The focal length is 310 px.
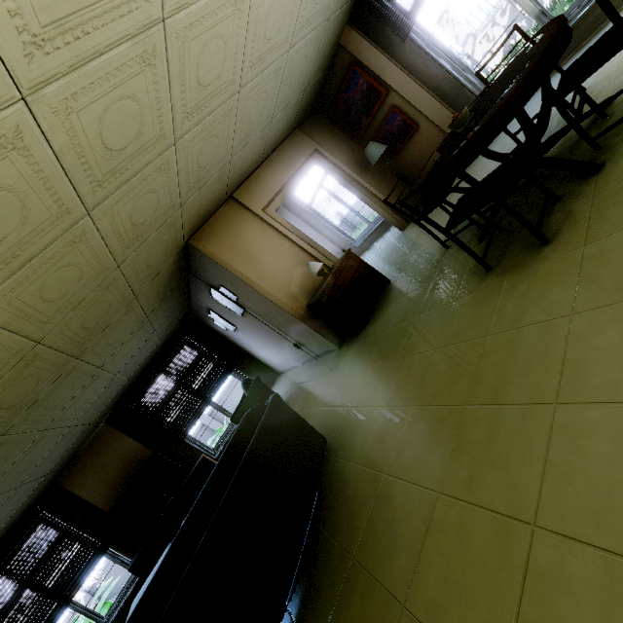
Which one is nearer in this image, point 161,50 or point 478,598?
point 478,598

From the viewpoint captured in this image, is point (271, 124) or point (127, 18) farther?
point (271, 124)

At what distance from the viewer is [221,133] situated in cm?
348

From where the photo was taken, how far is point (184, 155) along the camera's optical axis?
3.09m

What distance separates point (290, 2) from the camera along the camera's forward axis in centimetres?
306

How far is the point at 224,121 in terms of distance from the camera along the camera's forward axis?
3.36m

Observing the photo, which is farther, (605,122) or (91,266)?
(91,266)

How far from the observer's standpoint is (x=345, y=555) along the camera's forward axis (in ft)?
6.27

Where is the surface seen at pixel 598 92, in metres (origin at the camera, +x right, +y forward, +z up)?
(2.50, 2.72, 1.91)

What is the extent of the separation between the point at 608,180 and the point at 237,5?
2926 millimetres

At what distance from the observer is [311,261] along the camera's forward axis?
16.9 ft

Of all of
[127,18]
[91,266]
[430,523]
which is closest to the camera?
[430,523]

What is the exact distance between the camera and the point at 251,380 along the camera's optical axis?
5.54m

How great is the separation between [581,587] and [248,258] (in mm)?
4558

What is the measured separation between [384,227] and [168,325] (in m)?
5.52

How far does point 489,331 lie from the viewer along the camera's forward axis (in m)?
2.03

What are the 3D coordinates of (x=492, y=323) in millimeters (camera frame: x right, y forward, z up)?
(1189, 2051, -80)

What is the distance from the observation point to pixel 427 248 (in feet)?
13.6

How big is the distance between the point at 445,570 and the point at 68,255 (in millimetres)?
3193

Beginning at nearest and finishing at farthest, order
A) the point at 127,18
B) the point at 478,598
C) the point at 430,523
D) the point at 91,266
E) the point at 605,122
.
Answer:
the point at 478,598 → the point at 430,523 → the point at 127,18 → the point at 605,122 → the point at 91,266

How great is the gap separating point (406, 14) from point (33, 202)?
5.28 metres

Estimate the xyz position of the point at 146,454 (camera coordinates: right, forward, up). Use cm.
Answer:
(-365, 689, -315)

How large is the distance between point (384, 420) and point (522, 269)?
4.83 ft
